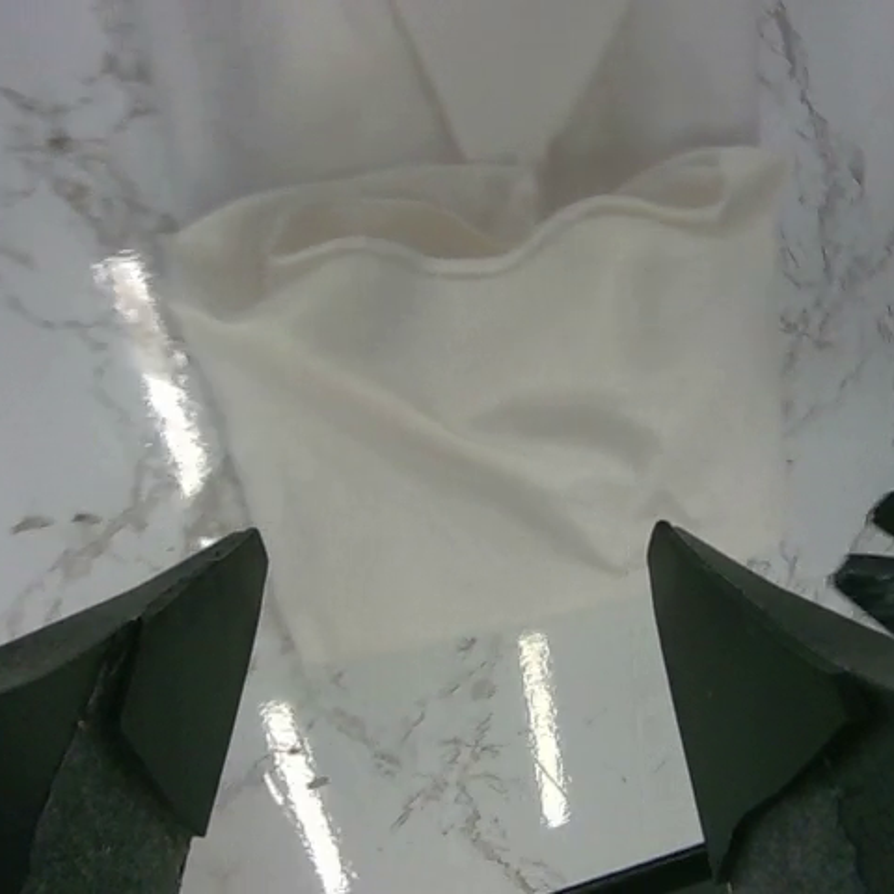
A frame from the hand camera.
In the picture, is moving to the marble from the centre a move away from or towards the left edge?
towards
Does a leftward nudge carry the marble away from the centre or toward the centre of the image?
away from the centre
